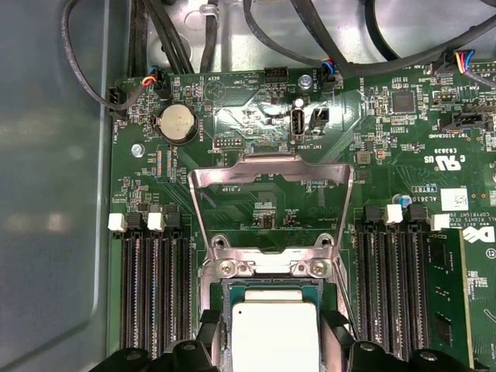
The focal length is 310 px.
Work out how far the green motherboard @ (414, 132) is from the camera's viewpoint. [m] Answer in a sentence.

The green motherboard @ (414, 132) has a depth from the camera of 0.162 metres.

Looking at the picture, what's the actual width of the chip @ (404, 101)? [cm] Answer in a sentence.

From the image, the width of the chip @ (404, 101) is estimated at 1.1 centimetres.

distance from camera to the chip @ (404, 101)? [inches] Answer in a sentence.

From where the picture was taken, the chip @ (404, 101) is about 6.4 inches away.

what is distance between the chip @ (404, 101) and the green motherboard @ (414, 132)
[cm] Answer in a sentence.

Between the chip @ (404, 101) and the green motherboard @ (414, 132), the distance is 1.8 centimetres.

